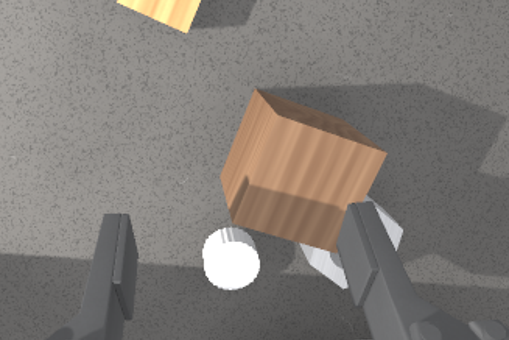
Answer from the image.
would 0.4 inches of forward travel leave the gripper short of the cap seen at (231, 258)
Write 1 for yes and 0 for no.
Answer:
1
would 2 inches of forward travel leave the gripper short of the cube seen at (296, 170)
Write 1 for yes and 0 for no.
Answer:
0
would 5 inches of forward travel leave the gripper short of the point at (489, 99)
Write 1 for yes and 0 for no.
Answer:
0
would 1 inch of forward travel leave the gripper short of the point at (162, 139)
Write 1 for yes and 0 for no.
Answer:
1
